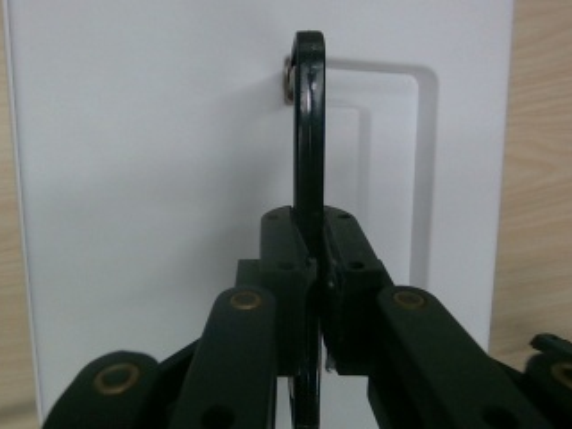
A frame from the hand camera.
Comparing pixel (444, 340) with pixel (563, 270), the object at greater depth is pixel (563, 270).
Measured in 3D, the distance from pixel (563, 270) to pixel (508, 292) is 6 centimetres.
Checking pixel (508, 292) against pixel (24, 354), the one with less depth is pixel (24, 354).
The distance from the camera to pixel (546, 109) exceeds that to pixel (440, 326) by 29 centimetres.
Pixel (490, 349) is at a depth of 37 centimetres.
